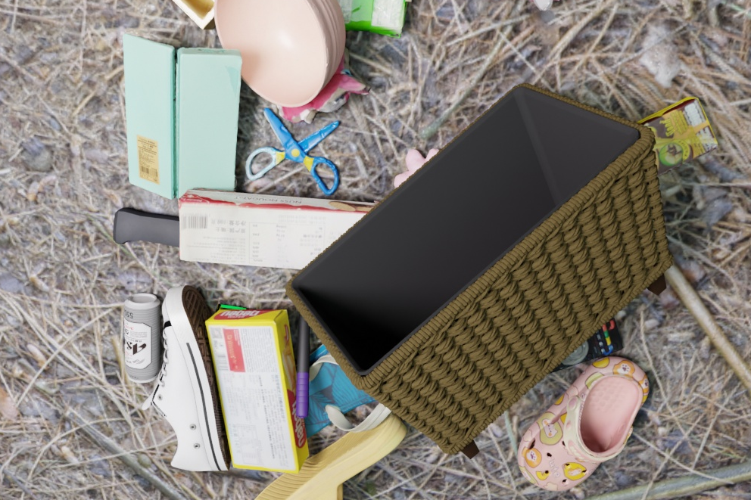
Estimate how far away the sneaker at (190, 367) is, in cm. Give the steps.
Edges: (170, 288), (193, 471)
True size across the line of sight ~ 22.8 cm
Size in the image = sqrt((193 - 170)**2 + (471 - 288)**2) = 184 px
Focal length ~ 690 px
Depth = focal length * true size / size in the image = 690 * 22.8 / 184 = 85.5 cm
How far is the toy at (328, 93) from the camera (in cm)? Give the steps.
Edges: (292, 122), (352, 76)
True size across the line of sight ~ 8.4 cm
Size in the image = sqrt((352 - 292)**2 + (122 - 76)**2) = 76 px
Depth = focal length * true size / size in the image = 690 * 8.4 / 76 = 76.3 cm
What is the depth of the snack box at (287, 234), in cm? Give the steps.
Edges: (178, 199), (366, 213)
True size across the line of sight ~ 21.1 cm
Size in the image = sqrt((366 - 178)**2 + (213 - 199)**2) = 189 px
Depth = focal length * true size / size in the image = 690 * 21.1 / 189 = 77.0 cm
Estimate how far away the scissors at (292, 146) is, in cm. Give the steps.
Edges: (246, 160), (339, 177)
True size across the line of sight ~ 11.0 cm
Size in the image = sqrt((339 - 246)**2 + (177 - 160)**2) = 95 px
Depth = focal length * true size / size in the image = 690 * 11.0 / 95 = 79.9 cm
